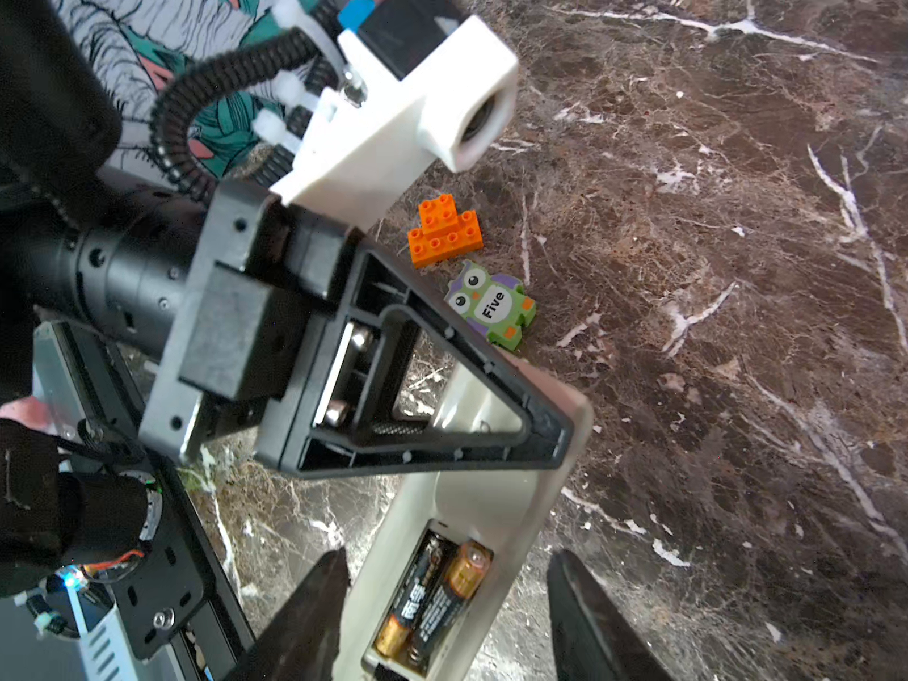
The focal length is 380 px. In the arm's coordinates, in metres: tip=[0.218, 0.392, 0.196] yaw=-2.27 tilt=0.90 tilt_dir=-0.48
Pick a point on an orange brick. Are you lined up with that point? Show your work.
Orange brick: pixel (444, 233)
Going straight down, the gripper lands at: (466, 561)
Gap right in the picture ≈ -0.039 m
Gap up in the picture ≈ 0.230 m
Picture right, in the arm's axes = (cos(yaw), sin(yaw)) = (cos(-2.27), sin(-2.27)) = (-0.644, -0.765)
Picture up, in the arm's axes = (-sin(yaw), cos(yaw)) = (0.765, -0.644)
Move = gap right * picture right + gap up * picture up = -0.039 * (-0.644, -0.765) + 0.230 * (0.765, -0.644) = (0.201, -0.118) m
Goal = tip + move = (0.218, 0.392) + (0.201, -0.118) = (0.419, 0.274) m
Length of the move = sqrt(0.201^2 + (-0.118)^2) = 0.233 m
Lined up (within 0.02 m)? 0.233 >= 0.02, so no
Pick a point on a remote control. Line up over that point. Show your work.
Remote control: pixel (493, 490)
Going straight down, the gripper lands at: (466, 561)
Gap right in the picture ≈ 0.011 m
Gap up in the picture ≈ 0.020 m
Picture right, in the arm's axes = (cos(yaw), sin(yaw)) = (cos(-2.27), sin(-2.27)) = (-0.644, -0.765)
Picture up, in the arm's axes = (-sin(yaw), cos(yaw)) = (0.765, -0.644)
Move = gap right * picture right + gap up * picture up = 0.011 * (-0.644, -0.765) + 0.020 * (0.765, -0.644) = (0.008, -0.021) m
Goal = tip + move = (0.218, 0.392) + (0.008, -0.021) = (0.226, 0.371) m
Length of the move = sqrt(0.008^2 + (-0.021)^2) = 0.022 m
Lined up to begin with (within 0.02 m)? 0.022 >= 0.02, so no
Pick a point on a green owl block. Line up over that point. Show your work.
Green owl block: pixel (493, 307)
Going straight down, the gripper lands at: (466, 561)
Gap right in the picture ≈ 0.000 m
Gap up in the picture ≈ 0.154 m
Picture right, in the arm's axes = (cos(yaw), sin(yaw)) = (cos(-2.27), sin(-2.27)) = (-0.644, -0.765)
Picture up, in the arm's axes = (-sin(yaw), cos(yaw)) = (0.765, -0.644)
Move = gap right * picture right + gap up * picture up = 0.000 * (-0.644, -0.765) + 0.154 * (0.765, -0.644) = (0.118, -0.099) m
Goal = tip + move = (0.218, 0.392) + (0.118, -0.099) = (0.336, 0.293) m
Length of the move = sqrt(0.118^2 + (-0.099)^2) = 0.154 m
Lined up to begin with (within 0.02 m)? 0.154 >= 0.02, so no
